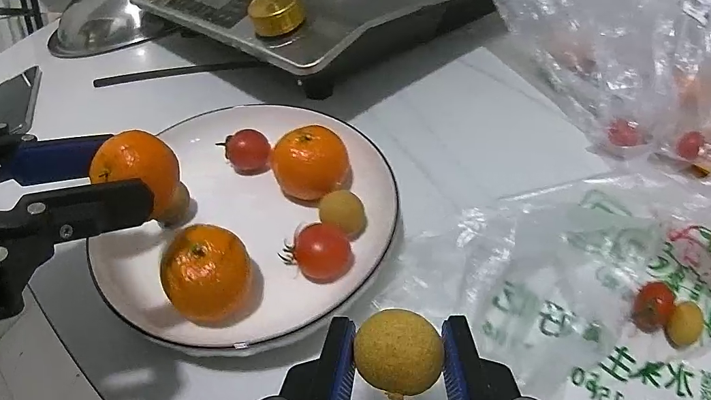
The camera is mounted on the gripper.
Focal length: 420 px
Q1. Seen from the camera, which direction should I sweep my arm to get from the tomato near (652, 304) over to the yellow fruit near (398, 352): left or right?
Options: left | right
A1. left

Q2. In standard image pixel coordinates, would the check x(the yellow fruit near (398, 352)) < x(the tomato near (652, 304)) pass?
Options: no | yes
A2. yes

